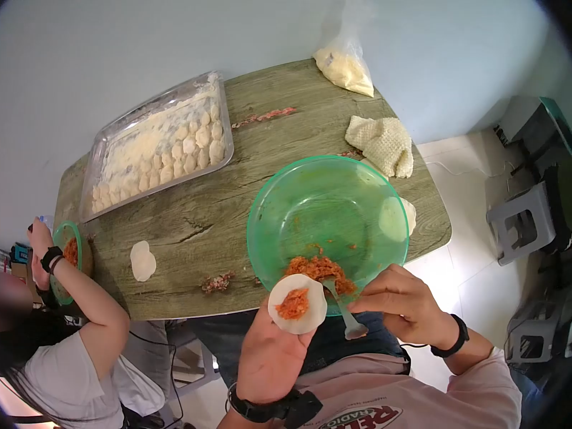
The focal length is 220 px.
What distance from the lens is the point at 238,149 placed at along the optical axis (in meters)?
0.45

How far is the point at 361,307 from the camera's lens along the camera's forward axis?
211mm

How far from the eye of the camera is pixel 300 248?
14.61 inches

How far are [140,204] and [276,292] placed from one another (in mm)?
406

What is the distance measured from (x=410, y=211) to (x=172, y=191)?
1.611 ft

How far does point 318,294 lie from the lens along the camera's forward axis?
23.5 cm

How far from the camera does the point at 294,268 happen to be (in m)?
0.35

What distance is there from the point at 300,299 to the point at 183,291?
0.833 feet

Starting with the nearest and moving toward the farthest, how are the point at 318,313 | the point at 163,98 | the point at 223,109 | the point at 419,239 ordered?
the point at 318,313, the point at 419,239, the point at 223,109, the point at 163,98

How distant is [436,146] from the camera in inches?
46.88

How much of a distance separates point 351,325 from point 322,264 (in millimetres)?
128

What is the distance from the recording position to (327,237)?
0.37 metres

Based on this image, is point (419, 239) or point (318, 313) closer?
point (318, 313)

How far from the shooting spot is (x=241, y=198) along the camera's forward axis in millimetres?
415

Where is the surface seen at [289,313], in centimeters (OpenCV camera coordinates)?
(0.6, 11.2, 23.1)

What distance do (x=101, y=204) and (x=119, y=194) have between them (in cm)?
6.7

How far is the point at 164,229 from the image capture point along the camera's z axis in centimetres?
41.2

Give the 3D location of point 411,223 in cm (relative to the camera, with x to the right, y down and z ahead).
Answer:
(23.3, 1.9, 36.0)

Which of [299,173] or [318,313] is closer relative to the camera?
[318,313]

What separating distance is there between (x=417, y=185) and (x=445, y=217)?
0.09m

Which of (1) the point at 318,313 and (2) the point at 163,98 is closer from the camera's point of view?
(1) the point at 318,313

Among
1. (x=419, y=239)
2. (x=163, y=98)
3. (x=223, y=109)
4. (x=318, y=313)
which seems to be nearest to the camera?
(x=318, y=313)

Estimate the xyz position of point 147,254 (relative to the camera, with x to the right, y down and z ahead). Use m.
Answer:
(-0.296, 0.089, 0.398)
